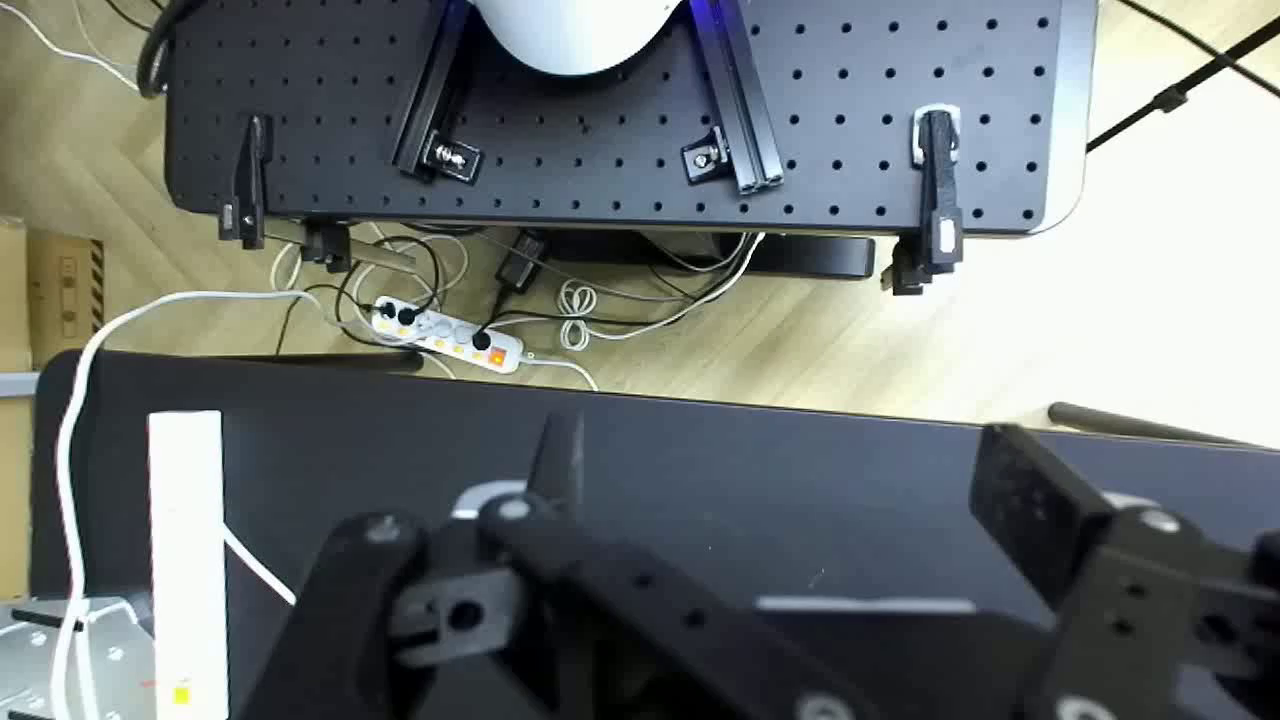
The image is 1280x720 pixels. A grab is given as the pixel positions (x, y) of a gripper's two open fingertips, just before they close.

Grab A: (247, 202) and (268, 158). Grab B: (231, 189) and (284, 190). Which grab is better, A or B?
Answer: B

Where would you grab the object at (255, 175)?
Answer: [[216, 161], [287, 164]]

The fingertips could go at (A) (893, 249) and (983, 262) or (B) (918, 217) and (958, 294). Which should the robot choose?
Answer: A

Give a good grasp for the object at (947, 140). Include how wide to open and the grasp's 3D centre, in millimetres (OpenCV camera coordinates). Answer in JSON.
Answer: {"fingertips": [[902, 194], [968, 189]], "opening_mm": 41, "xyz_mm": [196, -116, 494]}

